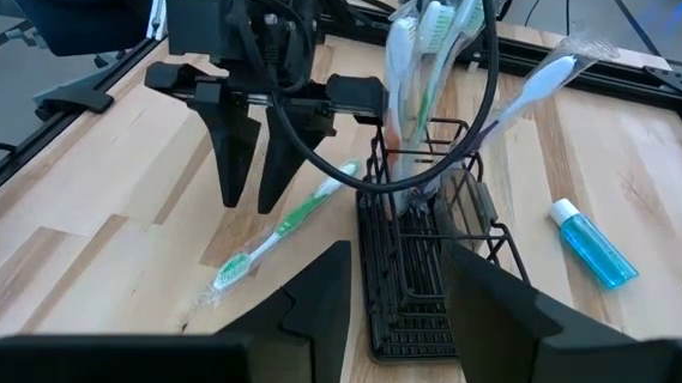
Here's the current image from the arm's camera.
### Could you say whether the holder at pixel (400,237) or the toothbrush at pixel (237,266) is closer to the end effector tips?
The holder

